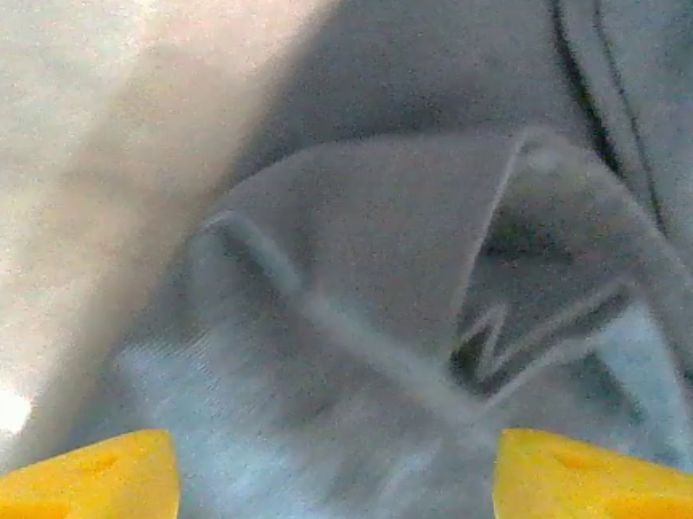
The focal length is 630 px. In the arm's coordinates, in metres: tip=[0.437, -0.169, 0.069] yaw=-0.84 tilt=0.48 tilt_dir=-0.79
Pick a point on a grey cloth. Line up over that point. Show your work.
Grey cloth: at (327, 288)
Going straight down, the gripper lands at: (262, 360)
Error right in the picture ≈ 0.010 m
Error up in the picture ≈ 0.016 m
Picture right, in the arm's axes = (cos(yaw), sin(yaw)) = (cos(-0.84), sin(-0.84)) = (0.667, -0.745)
Picture up, in the arm's axes = (-sin(yaw), cos(yaw)) = (0.745, 0.667)
Move = error right × picture right + error up × picture up = 0.010 × (0.667, -0.745) + 0.016 × (0.745, 0.667) = (0.019, 0.003) m
New position = tip + move = (0.437, -0.169) + (0.019, 0.003) = (0.456, -0.166) m
Length of the move = √(0.019² + 0.003²) = 0.019 m
Already lined up (within 0.02 m)? 0.019 < 0.02, so yes
